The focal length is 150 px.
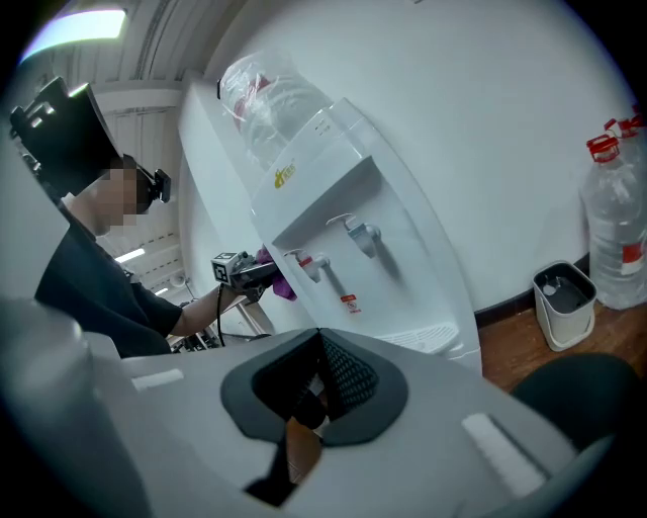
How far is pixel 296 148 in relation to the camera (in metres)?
0.202

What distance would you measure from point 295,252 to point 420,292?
0.211 meters

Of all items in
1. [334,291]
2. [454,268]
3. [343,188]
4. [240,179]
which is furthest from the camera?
[240,179]

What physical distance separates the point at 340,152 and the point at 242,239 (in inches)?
28.86

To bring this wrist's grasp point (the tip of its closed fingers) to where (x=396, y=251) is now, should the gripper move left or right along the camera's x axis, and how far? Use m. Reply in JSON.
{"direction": "right", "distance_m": 0.120}

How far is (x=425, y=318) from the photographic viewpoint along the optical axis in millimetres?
213

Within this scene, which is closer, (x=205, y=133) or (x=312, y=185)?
(x=312, y=185)

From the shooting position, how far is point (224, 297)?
414 mm

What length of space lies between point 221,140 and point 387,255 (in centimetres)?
93.8

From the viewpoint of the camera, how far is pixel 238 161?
2.035 ft

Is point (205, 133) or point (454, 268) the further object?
point (205, 133)

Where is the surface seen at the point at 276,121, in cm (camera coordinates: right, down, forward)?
(-9.2, -27.6, 25.3)

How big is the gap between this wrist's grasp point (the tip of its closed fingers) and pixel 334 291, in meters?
0.199

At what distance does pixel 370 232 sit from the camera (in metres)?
0.216

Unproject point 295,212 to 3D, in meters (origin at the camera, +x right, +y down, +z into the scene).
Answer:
(-0.041, -0.068, 0.245)

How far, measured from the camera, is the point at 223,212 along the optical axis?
0.786 meters

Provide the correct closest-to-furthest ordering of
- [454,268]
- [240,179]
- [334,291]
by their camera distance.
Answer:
[454,268] < [334,291] < [240,179]

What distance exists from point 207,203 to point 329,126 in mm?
1088

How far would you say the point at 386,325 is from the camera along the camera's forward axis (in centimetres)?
26.0

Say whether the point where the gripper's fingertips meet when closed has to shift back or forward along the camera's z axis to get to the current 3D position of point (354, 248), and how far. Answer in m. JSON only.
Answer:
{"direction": "forward", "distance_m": 0.141}

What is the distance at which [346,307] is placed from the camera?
298mm

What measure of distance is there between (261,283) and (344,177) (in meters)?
0.350

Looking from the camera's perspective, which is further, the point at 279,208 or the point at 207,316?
the point at 207,316

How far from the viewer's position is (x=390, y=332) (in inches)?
10.17

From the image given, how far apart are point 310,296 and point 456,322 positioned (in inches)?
10.28

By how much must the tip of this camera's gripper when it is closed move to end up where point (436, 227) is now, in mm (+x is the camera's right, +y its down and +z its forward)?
(143, -85, 46)

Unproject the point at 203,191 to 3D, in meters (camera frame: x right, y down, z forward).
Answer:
(-0.821, -0.439, 0.873)
